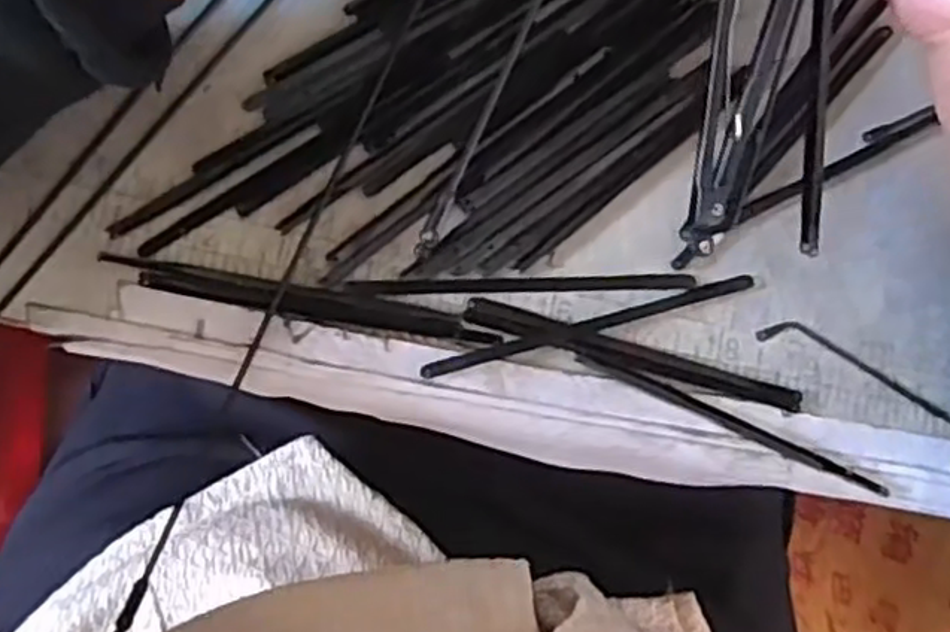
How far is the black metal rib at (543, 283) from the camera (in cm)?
26.4
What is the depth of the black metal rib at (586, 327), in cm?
26.2
